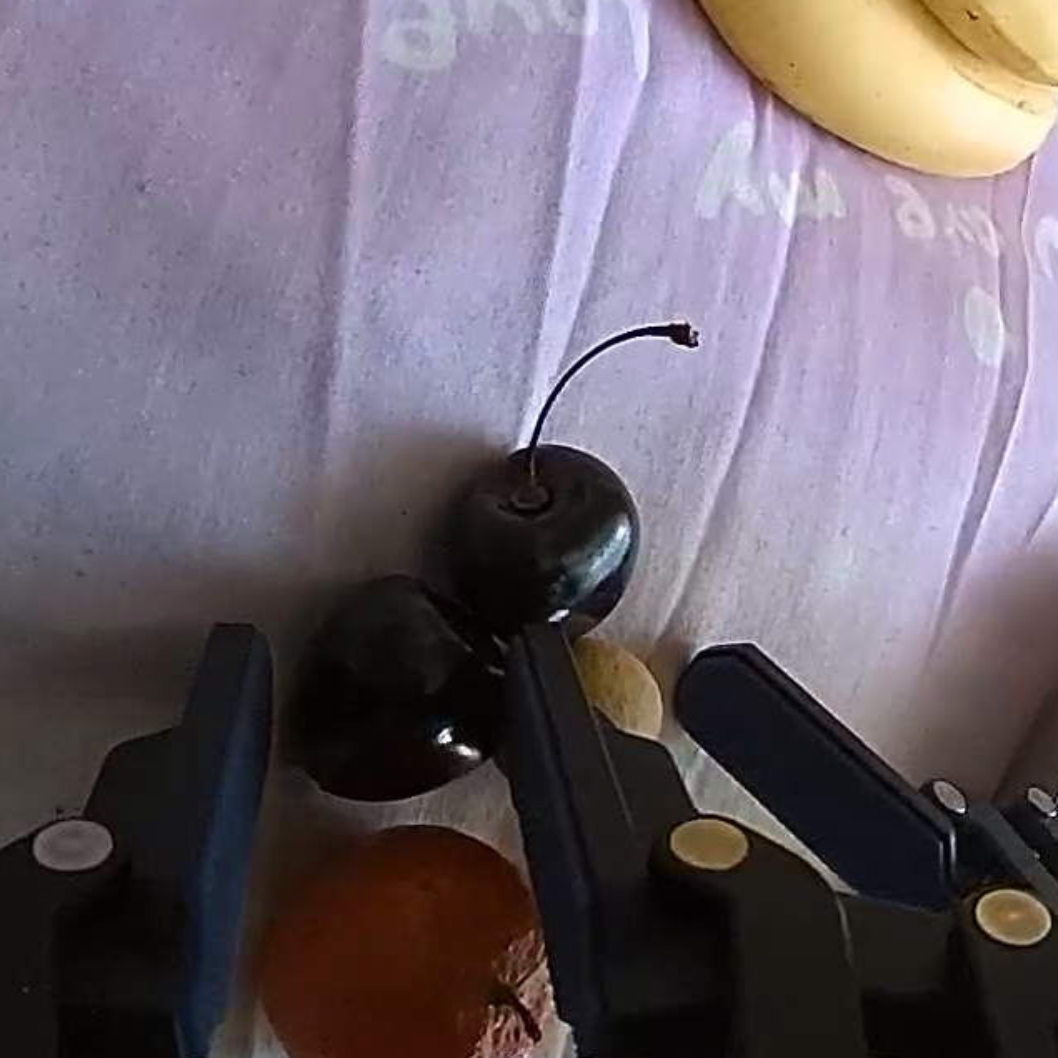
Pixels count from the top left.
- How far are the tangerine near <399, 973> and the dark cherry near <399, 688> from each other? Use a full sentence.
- The actual distance between the tangerine near <399, 973> and the dark cherry near <399, 688> is close to 3.6 centimeters.
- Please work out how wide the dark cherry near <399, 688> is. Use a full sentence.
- The span of the dark cherry near <399, 688> from edge to edge is 2.8 centimeters.
